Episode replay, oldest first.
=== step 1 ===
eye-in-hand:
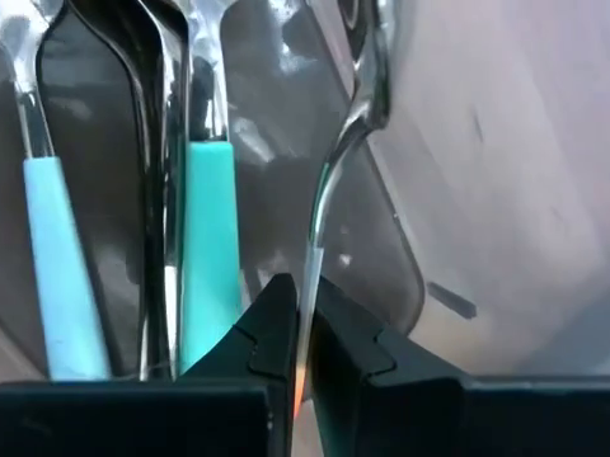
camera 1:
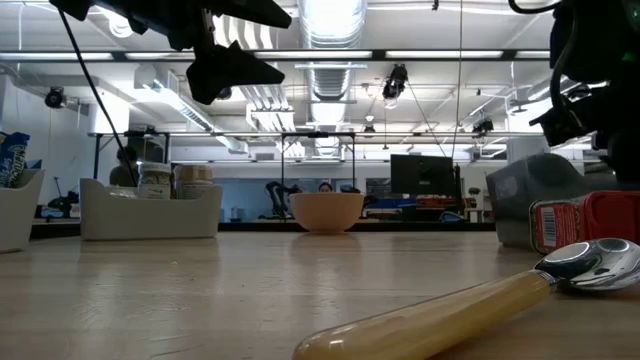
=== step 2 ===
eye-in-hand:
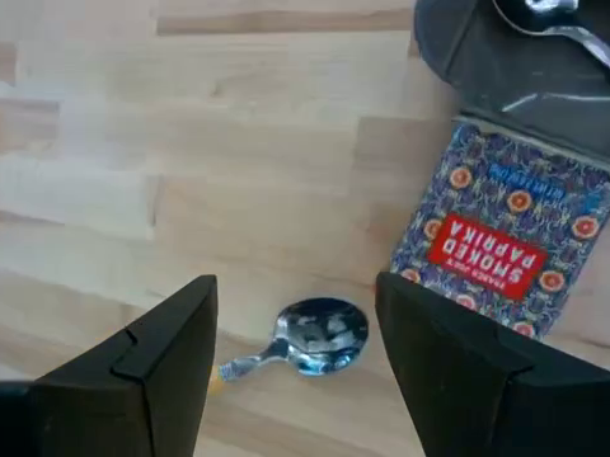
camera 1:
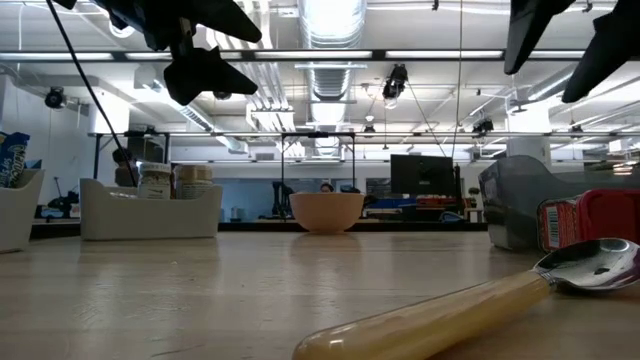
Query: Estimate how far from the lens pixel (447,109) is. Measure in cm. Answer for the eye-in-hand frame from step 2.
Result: It's about 20.7 cm away.
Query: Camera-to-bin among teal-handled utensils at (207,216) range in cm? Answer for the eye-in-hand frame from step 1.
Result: Roughly 10.2 cm.
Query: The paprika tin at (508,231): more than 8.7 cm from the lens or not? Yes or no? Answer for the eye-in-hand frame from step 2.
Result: yes
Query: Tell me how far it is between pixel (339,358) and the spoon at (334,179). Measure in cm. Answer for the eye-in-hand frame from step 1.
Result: About 7.4 cm.
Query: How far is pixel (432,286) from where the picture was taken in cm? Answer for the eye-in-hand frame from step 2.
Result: Close to 18.8 cm.
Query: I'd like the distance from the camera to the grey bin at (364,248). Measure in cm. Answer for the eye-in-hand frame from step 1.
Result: 14.3 cm, roughly.
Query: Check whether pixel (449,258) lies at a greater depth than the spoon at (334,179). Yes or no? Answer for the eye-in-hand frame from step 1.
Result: yes
